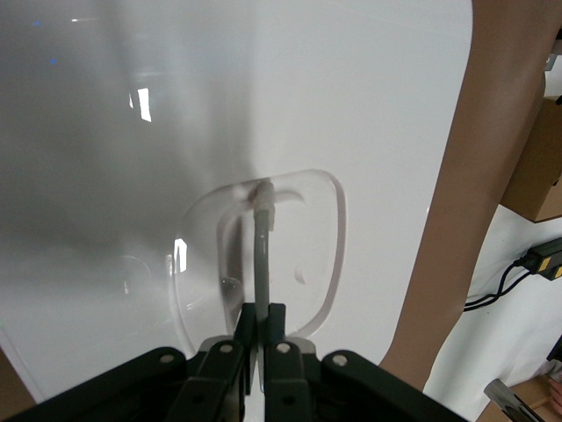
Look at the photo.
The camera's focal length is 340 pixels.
Q1. depth of the lid near (318,237)
A rough figure will do.
A1. 0.29 m

Q2. Work out whether the surface at (283,405) or the surface at (535,321) is the more distant one.
A2. the surface at (535,321)

Q3. Quick one: the surface at (130,65) or the surface at (346,138), which is farther out from the camera?
A3. the surface at (346,138)

Q4. Compared with the surface at (498,405), is the surface at (210,213) farther from the camera? Reply YES or NO.
A4. NO

Q5. What's the length of the vector from the surface at (210,213) to the lid near (318,237)? A rough figure will do.
A5. 0.11 m

Q6. The surface at (361,147) closer than 0.15 m to the lens? Reply YES or NO.
A6. NO

Q7. what is distance between the surface at (361,147) and the surface at (130,65)
A rough figure will do.
A7. 0.18 m

